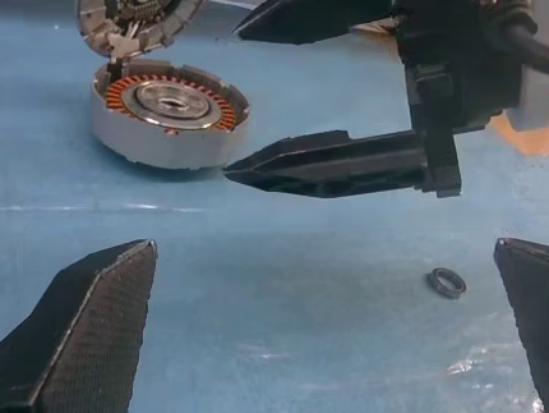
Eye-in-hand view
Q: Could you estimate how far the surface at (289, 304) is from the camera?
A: 234 millimeters
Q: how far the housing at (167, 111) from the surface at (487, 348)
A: 213 millimeters
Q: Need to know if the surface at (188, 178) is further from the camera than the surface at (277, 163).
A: yep
